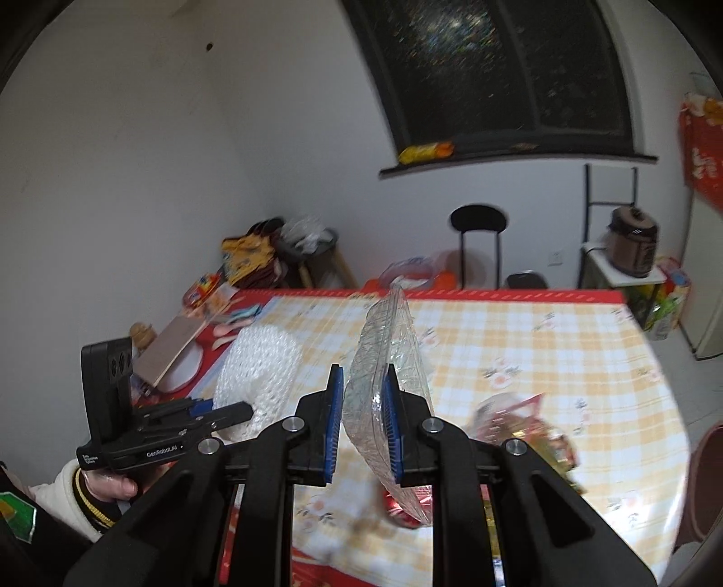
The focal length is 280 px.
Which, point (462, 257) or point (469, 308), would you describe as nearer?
point (469, 308)

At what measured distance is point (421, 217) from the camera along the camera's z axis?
52.79 inches

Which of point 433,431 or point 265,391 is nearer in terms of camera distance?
point 433,431

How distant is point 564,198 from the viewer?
1.03 m

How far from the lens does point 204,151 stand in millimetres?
1138

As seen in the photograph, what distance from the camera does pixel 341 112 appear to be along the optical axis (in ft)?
3.63

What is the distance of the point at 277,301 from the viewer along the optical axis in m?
0.91

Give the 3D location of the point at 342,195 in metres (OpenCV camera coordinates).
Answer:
(-0.088, -0.548, 1.381)

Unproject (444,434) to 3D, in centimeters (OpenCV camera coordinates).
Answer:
(2.5, 3.9, 7.2)

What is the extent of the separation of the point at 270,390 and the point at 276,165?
1447mm

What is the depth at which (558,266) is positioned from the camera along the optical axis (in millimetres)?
1263

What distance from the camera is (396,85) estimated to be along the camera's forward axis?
103.7cm

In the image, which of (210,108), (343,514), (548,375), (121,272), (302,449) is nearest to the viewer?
(302,449)

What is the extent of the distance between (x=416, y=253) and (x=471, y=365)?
3.501 ft

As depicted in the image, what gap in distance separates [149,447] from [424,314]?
1.930ft

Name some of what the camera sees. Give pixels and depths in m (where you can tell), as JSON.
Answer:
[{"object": "clear plastic container", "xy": [387, 358]}, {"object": "brown rice cooker", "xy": [633, 249]}, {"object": "black chair", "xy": [479, 219], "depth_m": 0.995}]

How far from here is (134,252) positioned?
0.88 metres

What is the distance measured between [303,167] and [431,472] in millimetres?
1514
